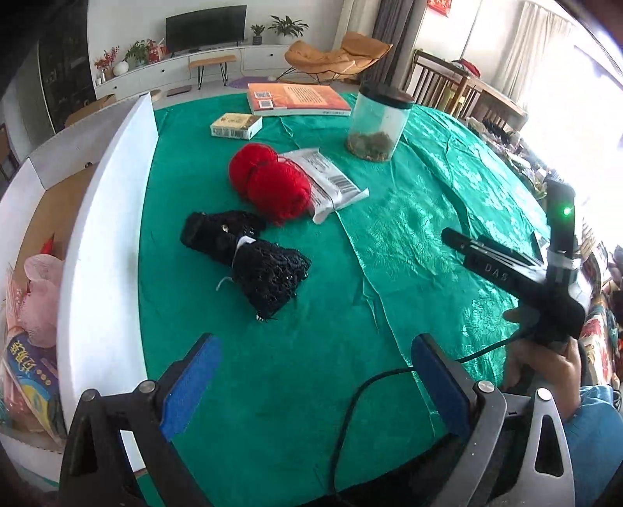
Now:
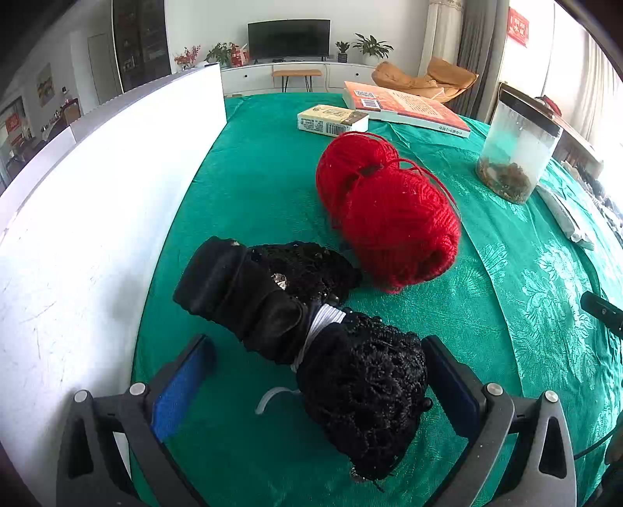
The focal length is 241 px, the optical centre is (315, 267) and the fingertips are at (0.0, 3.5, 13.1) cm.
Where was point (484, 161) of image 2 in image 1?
[354, 135]
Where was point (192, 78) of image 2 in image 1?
[135, 119]
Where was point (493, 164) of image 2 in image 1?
[364, 135]
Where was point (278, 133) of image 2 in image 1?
[199, 140]
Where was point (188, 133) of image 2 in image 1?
[139, 157]
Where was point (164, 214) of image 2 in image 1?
[137, 213]
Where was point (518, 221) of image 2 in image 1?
[376, 174]
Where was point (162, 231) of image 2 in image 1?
[137, 223]
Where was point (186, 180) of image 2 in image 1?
[142, 189]
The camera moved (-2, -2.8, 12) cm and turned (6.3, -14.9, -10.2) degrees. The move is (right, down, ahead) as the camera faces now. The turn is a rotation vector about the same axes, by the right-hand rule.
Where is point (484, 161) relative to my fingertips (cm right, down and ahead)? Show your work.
Match in image 1: (354, 135)
Lens distortion: too large to triangulate
Depth by eye: about 20.5 cm
Right of the camera: about 19.5 cm
Down from the camera: about -12.2 cm
Offset = (right, down, depth) - fingertips = (19.5, -12.2, 20.5) - (0.0, 3.5, 13.1) = (19.5, -15.7, 7.4) cm
Between the fingers? no
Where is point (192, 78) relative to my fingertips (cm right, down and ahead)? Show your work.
Match in image 1: (135, 119)
Lens distortion: too large to triangulate
Depth by eye: about 14.6 cm
Right of the camera: about -11.2 cm
Down from the camera: about -17.3 cm
Offset = (right, down, depth) - fingertips = (-11.2, -17.3, 14.6) - (0.0, 3.5, 13.1) = (-11.2, -20.8, 1.5) cm
Between the fingers? no
